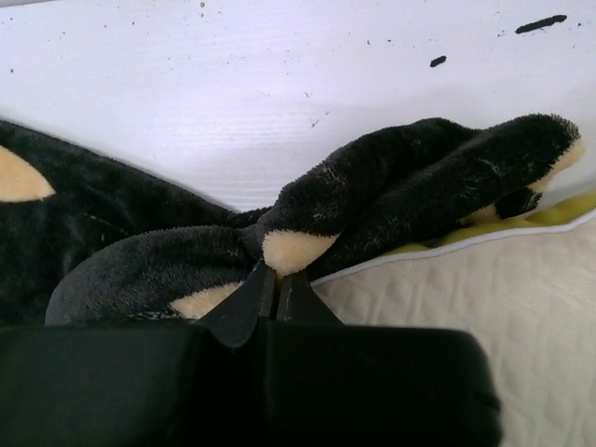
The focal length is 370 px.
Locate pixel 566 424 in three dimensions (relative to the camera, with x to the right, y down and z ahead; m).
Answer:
(0.116, 0.085, 0.156)

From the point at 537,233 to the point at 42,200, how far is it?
0.924 feet

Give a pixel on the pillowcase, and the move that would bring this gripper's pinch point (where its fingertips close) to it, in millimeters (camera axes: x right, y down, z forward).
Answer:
(392, 196), offset (43, -29, -8)

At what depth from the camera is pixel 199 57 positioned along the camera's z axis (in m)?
0.233

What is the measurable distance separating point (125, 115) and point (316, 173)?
0.560 ft

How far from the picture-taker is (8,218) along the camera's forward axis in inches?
9.27

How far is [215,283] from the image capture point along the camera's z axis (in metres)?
0.143

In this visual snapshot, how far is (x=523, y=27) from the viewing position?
0.211 m

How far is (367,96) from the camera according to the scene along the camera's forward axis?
0.221 metres

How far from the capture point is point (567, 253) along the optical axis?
0.163 meters

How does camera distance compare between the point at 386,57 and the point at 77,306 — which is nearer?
the point at 77,306

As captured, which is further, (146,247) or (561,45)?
(561,45)

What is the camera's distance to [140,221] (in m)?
0.225

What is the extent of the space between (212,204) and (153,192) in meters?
0.038

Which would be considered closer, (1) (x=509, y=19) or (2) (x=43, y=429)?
(2) (x=43, y=429)

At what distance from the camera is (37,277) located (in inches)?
9.01

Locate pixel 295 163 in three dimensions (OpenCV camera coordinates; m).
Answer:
(-0.001, -0.039, 0.225)

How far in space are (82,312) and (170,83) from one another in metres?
0.156
